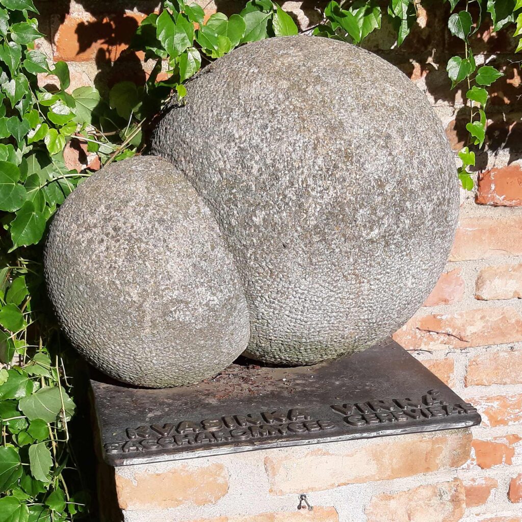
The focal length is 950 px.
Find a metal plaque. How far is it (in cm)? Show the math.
Pixel: (279, 407)
Endpoints: (99, 425), (469, 405)
Size in the image = sqrt((469 - 99)^2 + (425 - 405)^2) = 371 px
Actual size: about 51.9 cm
Distance from the camera = focal length * actual size / size in the image = 950 * 51.9 / 371 = 132.9 cm
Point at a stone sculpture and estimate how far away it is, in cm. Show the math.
Pixel: (278, 214)
Endpoints: (64, 324), (437, 124)
Size in the image = sqrt((437 - 64)^2 + (324 - 124)^2) = 423 px
Actual size: about 56.8 cm
Distance from the camera = focal length * actual size / size in the image = 950 * 56.8 / 423 = 127.6 cm
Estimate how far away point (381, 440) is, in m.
1.31
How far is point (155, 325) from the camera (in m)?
1.26
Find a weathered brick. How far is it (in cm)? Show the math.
Pixel: (366, 463)
Endpoints: (269, 477), (470, 447)
Size in the image = sqrt((470 - 269)^2 + (477 - 447)^2) = 203 px
Actual size: about 28.1 cm
Distance from the camera = focal length * actual size / size in the image = 950 * 28.1 / 203 = 131.5 cm
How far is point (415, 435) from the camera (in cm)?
131.5
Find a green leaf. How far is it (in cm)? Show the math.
Pixel: (46, 405)
Endpoints: (19, 407), (72, 401)
Size in the image = sqrt((72 - 19)^2 + (407 - 401)^2) = 53 px
Actual size: about 8.6 cm
Distance from the camera = focal length * actual size / size in the image = 950 * 8.6 / 53 = 154.2 cm
